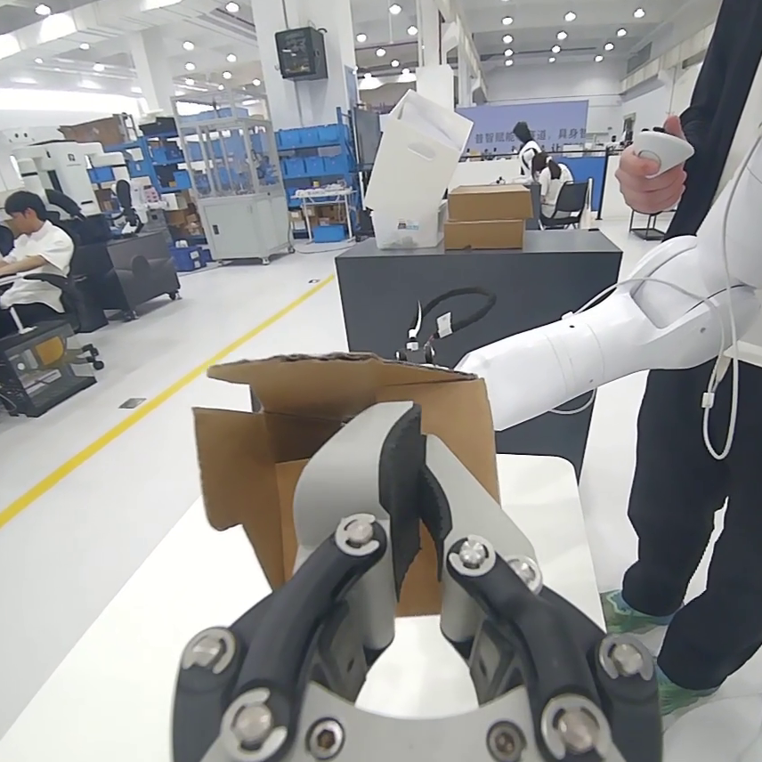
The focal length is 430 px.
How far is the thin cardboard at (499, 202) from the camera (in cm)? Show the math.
Real size ≈ 21.0 cm
Opposite edges: (448, 204), (531, 201)
Size in the image = √((531 − 448)² + (204 − 201)²) = 83 px
Distance from the camera = focal length × real size / size in the image = 430 × 21.0 / 83 = 108.8 cm
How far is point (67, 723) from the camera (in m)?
0.40
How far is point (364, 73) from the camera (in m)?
5.79
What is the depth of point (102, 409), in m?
2.38
